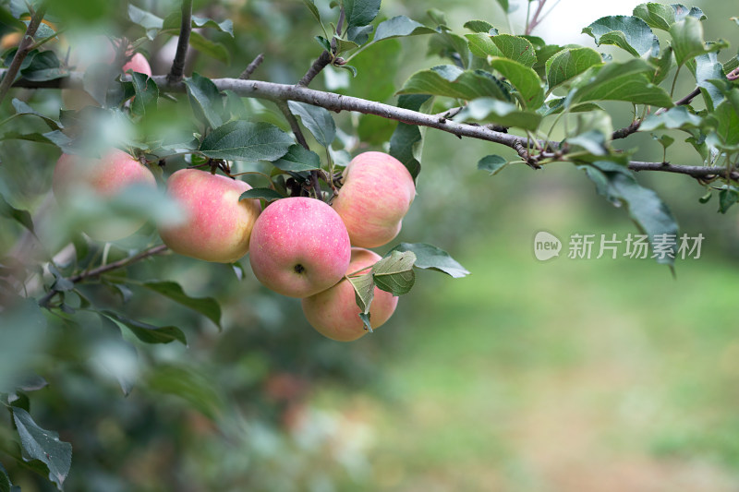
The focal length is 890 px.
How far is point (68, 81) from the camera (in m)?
0.709
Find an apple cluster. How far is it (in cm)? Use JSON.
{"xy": [272, 233], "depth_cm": 65.1}
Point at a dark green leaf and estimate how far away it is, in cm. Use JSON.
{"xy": [247, 141], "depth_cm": 65.1}
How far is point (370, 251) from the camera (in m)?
0.724
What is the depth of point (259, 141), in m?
0.655
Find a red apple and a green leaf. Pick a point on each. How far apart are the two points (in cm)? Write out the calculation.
Red apple: pixel (102, 186), depth ~ 61.5 cm
Green leaf: pixel (455, 84), depth ~ 58.6 cm
Offset across the image ~ 25.0 cm
Depth offset = 61.5 - 58.6 = 2.9 cm
Straight-line distance = sqrt(offset across the image**2 + depth offset**2) = sqrt(25.0**2 + 2.9**2) = 25.2 cm
